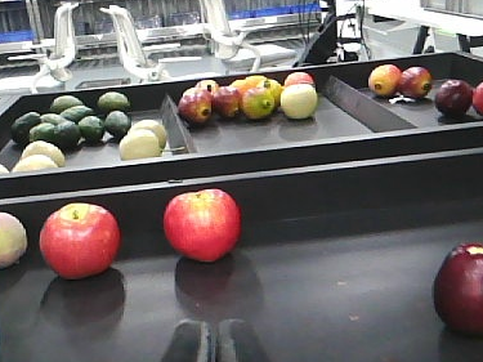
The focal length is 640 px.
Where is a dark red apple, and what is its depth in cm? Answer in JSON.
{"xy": [477, 287], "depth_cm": 57.3}
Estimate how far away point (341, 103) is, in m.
1.531
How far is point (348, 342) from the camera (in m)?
0.616
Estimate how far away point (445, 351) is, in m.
0.589
